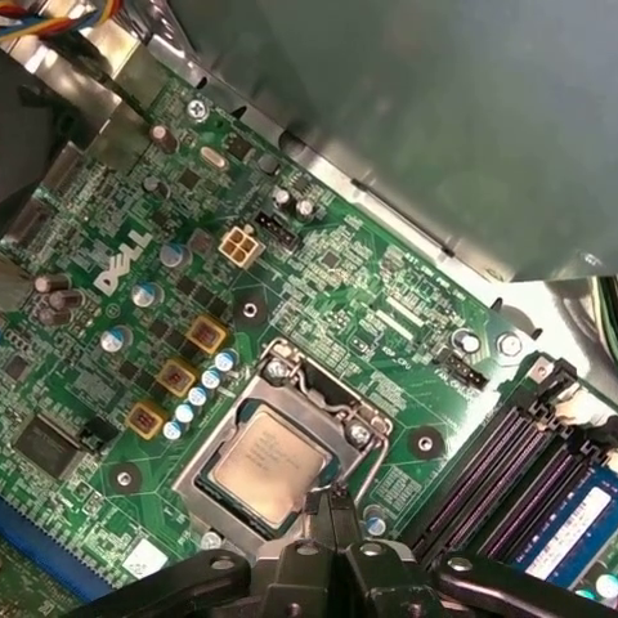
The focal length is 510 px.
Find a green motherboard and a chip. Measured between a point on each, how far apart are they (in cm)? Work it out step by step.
Green motherboard: pixel (210, 247), depth ~ 17.4 cm
Chip: pixel (41, 443), depth ~ 18.0 cm
Gap across the image ~ 9.2 cm
Depth gap = 18.0 - 17.4 = 0.6 cm
Distance = sqrt(gap across the image**2 + depth gap**2) = sqrt(9.2**2 + 0.6**2) = 9.2 cm
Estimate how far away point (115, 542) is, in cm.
18.2
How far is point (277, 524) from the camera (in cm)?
17.4
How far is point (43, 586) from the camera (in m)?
0.166
